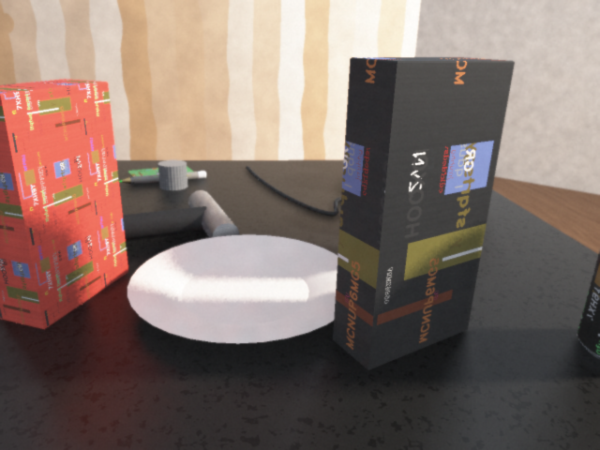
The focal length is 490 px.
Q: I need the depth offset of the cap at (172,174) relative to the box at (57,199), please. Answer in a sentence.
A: The additional distance from the camera to the cap at (172,174), beyond the box at (57,199), is 11.9 inches.
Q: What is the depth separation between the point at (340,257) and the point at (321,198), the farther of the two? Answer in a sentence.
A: Relative to the point at (340,257), the point at (321,198) is further back by 12.5 inches.
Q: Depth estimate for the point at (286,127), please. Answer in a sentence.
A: From the viewpoint of this photo, the point at (286,127) is 40.5 inches away.
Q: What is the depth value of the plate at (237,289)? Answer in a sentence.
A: In this image, the depth of the plate at (237,289) is roughly 15.4 inches.
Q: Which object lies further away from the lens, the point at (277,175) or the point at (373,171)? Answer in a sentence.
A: As for the point at (277,175) and the point at (373,171), the farther away is the point at (277,175).
